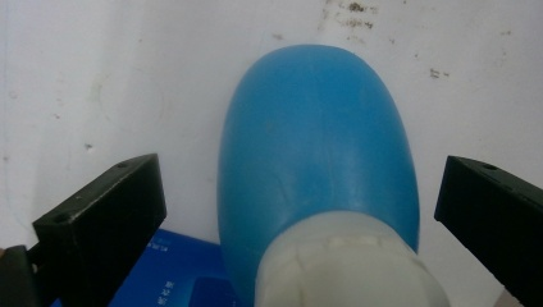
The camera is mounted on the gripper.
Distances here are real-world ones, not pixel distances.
[INFO] pixel [461, 55] distance from pixel [455, 59]: 0.5 cm
[INFO] direct distance pixel [462, 53]–pixel [50, 77]: 31.9 cm
[INFO] pixel [154, 90] distance from viewpoint: 21.6 cm
[INFO] pixel [461, 55] camera range: 21.5 cm
